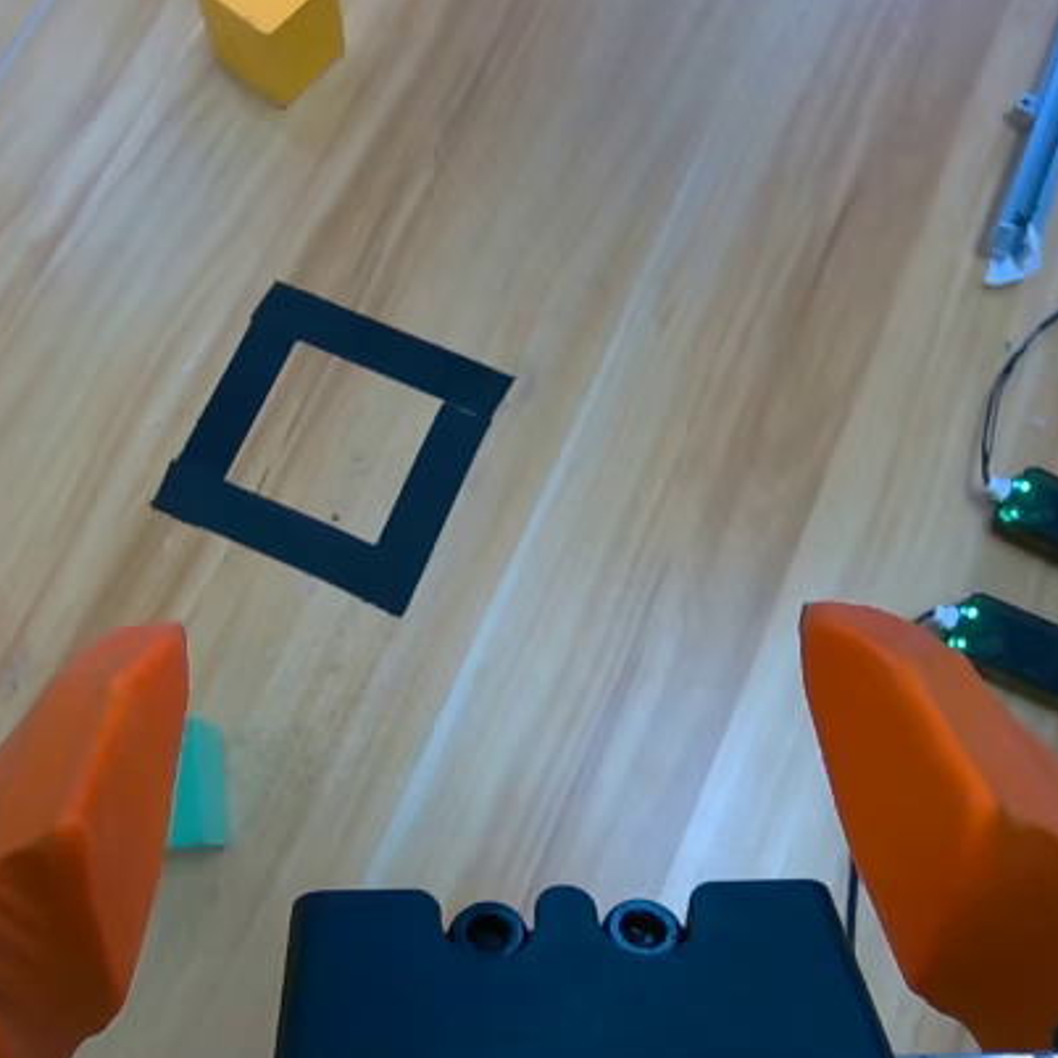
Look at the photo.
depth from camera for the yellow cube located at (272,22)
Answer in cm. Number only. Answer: 38.7
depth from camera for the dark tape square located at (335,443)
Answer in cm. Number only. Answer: 38.7
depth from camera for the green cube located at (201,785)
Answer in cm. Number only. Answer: 33.6
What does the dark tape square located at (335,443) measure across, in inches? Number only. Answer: 4.0
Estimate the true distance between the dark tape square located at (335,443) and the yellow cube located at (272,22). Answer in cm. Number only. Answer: 16.1
